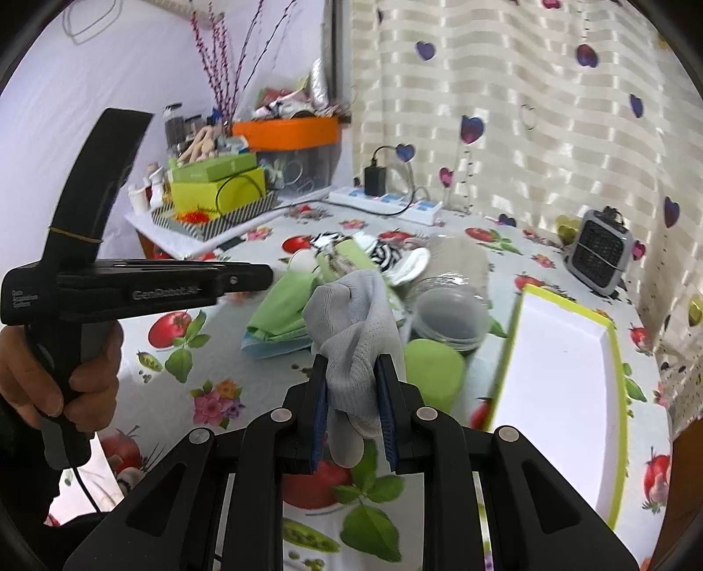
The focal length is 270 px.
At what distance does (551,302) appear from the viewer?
28.4 cm

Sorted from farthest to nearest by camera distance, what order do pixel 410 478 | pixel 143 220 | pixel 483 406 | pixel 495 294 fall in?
pixel 143 220, pixel 495 294, pixel 483 406, pixel 410 478

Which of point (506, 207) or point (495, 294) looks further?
point (506, 207)

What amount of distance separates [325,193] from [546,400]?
0.706 meters

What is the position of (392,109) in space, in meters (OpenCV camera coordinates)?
(0.099, -0.436, 0.522)

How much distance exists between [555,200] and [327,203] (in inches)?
20.85

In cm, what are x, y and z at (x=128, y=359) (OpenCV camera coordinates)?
(-26.9, 7.9, 24.0)

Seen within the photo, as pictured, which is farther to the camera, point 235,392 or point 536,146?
point 536,146

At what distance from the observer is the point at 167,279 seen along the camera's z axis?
9.3cm

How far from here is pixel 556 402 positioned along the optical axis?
0.194 meters

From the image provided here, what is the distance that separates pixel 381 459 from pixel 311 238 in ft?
1.231

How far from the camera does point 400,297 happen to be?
0.283 meters

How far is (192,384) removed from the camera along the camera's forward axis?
8.88 inches

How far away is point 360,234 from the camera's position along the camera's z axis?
0.355m

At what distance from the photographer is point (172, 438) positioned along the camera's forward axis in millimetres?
175

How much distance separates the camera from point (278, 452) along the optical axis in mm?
64

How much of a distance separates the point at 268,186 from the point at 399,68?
0.456 meters

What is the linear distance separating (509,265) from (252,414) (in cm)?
43.1

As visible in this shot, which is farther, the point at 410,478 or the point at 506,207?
the point at 506,207

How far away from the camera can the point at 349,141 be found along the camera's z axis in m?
0.668

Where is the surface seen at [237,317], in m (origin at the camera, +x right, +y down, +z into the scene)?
(-0.135, 0.027, 0.306)

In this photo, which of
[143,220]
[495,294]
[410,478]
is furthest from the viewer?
[143,220]

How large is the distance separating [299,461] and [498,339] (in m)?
0.275
